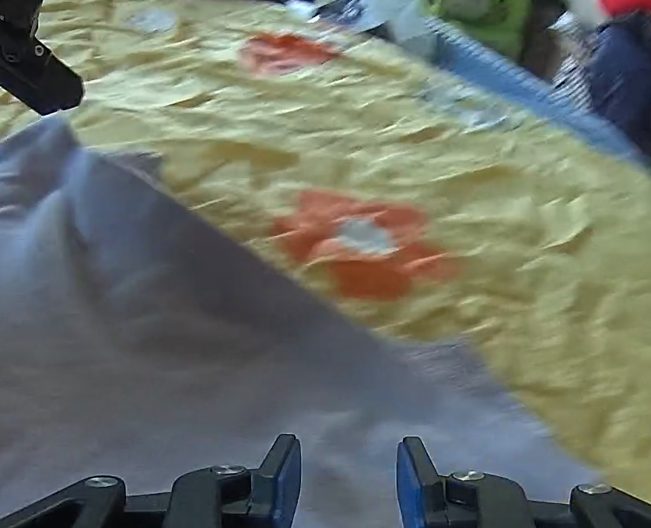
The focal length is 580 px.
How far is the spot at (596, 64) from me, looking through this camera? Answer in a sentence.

Looking through the camera, the spot at (596, 64) is about 1277 mm away.

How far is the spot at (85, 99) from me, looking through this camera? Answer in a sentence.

Looking through the camera, the spot at (85, 99) is about 350 mm away.

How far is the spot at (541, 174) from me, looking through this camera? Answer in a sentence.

Looking through the camera, the spot at (541, 174) is about 455 mm away.

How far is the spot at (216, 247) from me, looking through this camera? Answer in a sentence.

Looking through the camera, the spot at (216, 247) is about 235 mm away.

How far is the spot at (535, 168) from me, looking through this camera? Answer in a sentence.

Looking through the camera, the spot at (535, 168) is about 466 mm away.

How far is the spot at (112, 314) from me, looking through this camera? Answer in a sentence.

Looking through the camera, the spot at (112, 314) is about 214 mm away.

